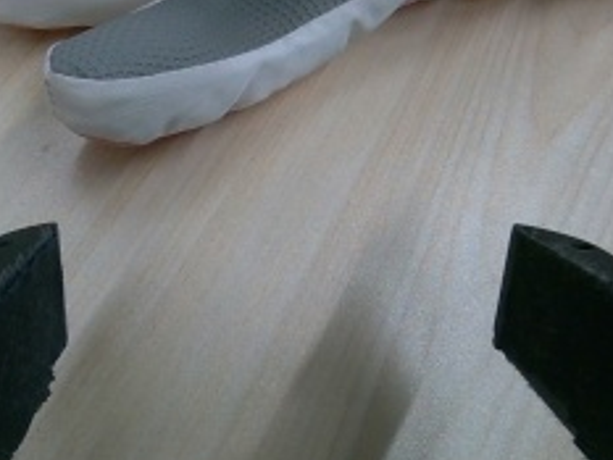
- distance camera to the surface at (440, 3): 16.0 centimeters.
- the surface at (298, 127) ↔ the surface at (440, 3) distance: 5.8 centimeters.
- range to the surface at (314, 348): 12.1 centimeters.
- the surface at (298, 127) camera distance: 13.7 centimeters.
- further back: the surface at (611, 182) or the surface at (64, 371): The surface at (611, 182).
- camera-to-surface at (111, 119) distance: 10.4 centimeters.
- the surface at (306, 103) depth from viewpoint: 14.0 centimeters.
